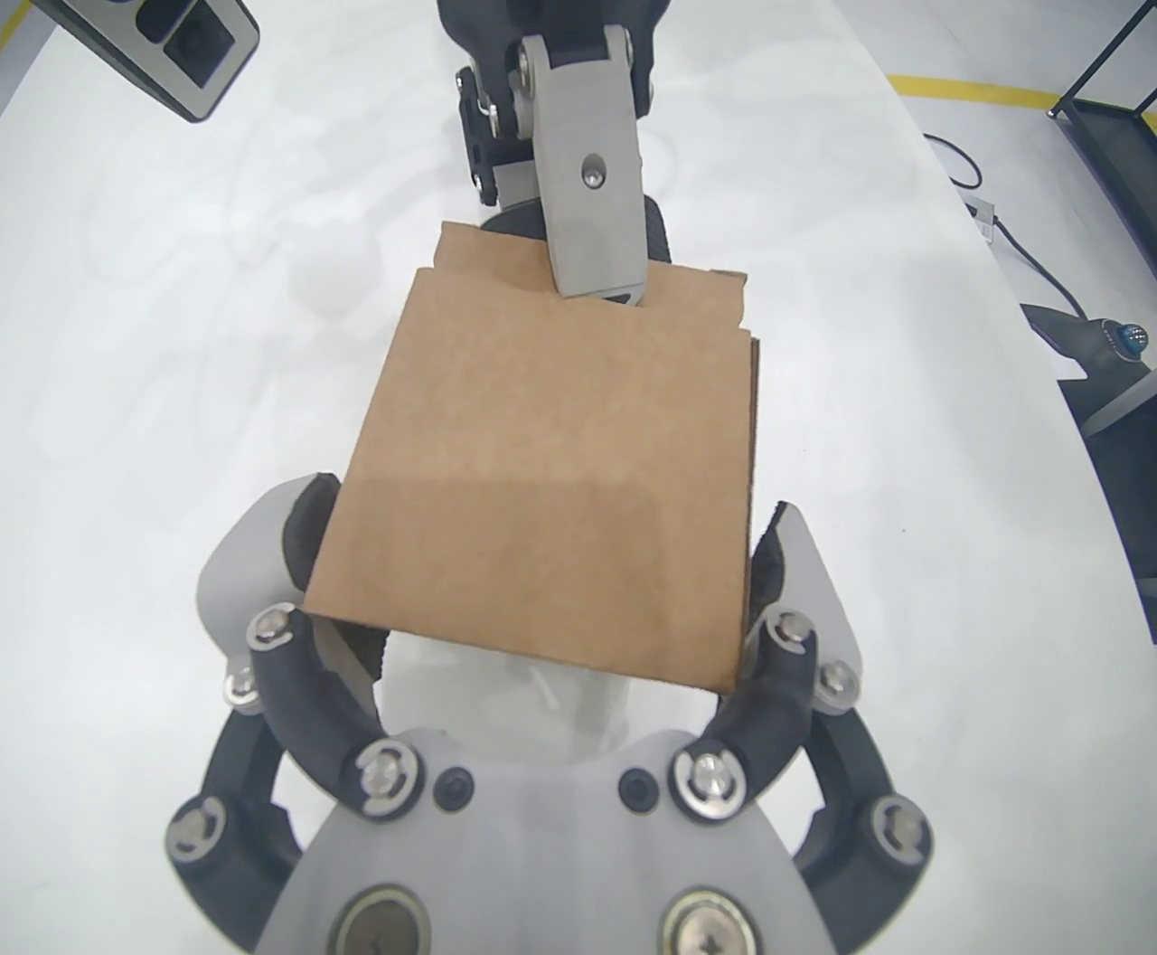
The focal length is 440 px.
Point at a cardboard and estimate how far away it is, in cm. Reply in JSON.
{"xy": [548, 486], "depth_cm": 8.7}
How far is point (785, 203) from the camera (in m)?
0.226
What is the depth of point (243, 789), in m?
0.064
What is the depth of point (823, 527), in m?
0.172
